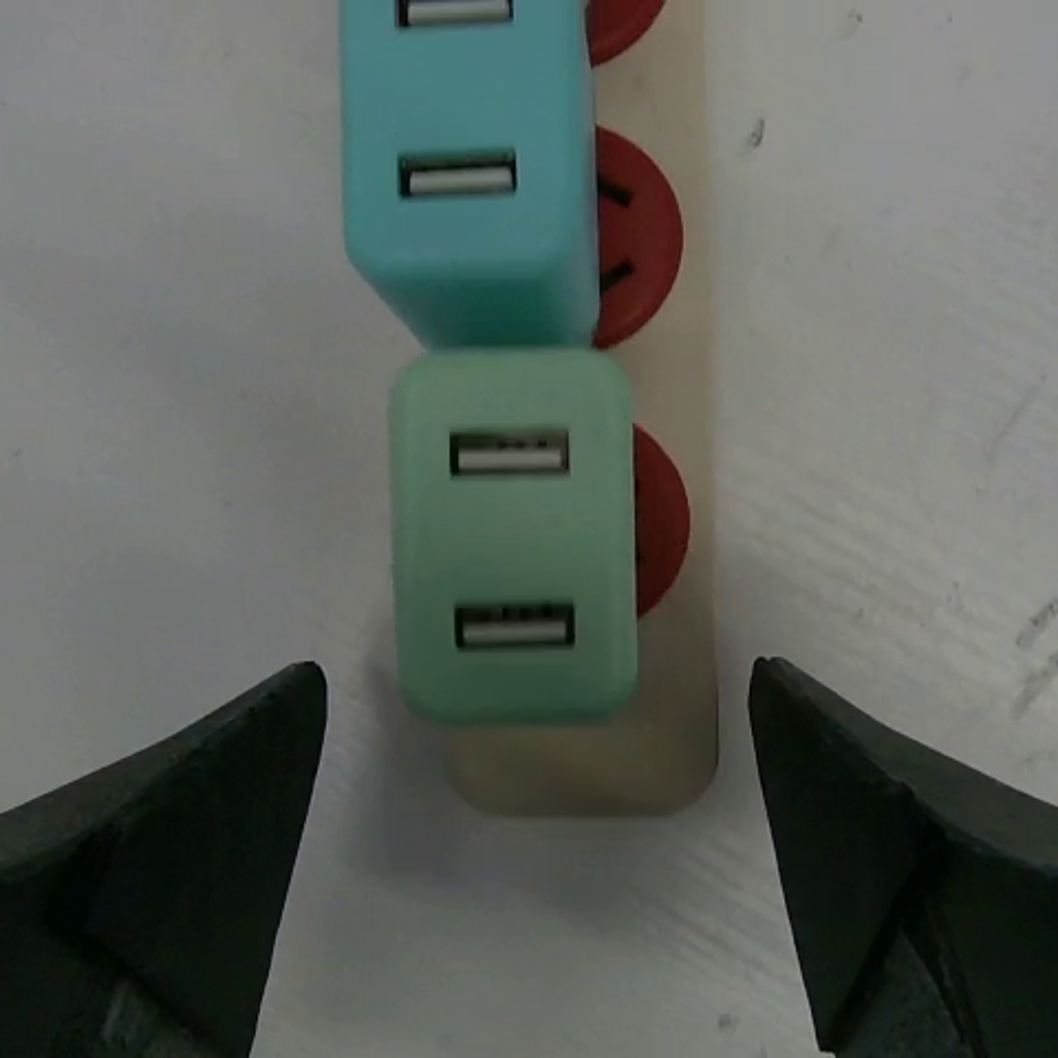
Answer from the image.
Which way the teal charger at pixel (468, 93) moves to reach the power strip, left or right in the image: right.
the on-screen vertical direction for getting the teal charger to the teal socket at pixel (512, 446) is down
the depth move for the power strip to reach the teal socket, relative to the camera, is closer
the power strip is the destination; in depth from the camera, the teal charger goes farther
